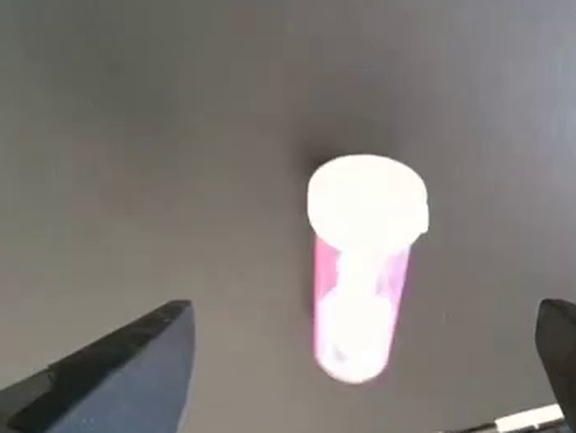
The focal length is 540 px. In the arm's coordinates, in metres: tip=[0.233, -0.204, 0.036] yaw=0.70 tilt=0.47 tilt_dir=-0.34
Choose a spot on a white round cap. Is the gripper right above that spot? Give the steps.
White round cap: pixel (369, 214)
Where the gripper would land: (335, 255)
Error right in the image ≈ 0.009 m
Error up in the image ≈ 0.006 m
Image right, in the arm's axes = (cos(yaw), sin(yaw)) = (cos(0.70), sin(0.70)) = (0.765, 0.644)
Image up, in the arm's axes = (-sin(yaw), cos(yaw)) = (-0.644, 0.765)
Move = error right × image right + error up × image up = 0.009 × (0.765, 0.644) + 0.006 × (-0.644, 0.765) = (0.003, 0.010) m
New position = tip + move = (0.233, -0.204) + (0.003, 0.010) = (0.236, -0.194) m
Length of the move = √(0.003² + 0.010²) = 0.010 m
Lined up (within 0.02 m)? 0.010 < 0.02, so yes
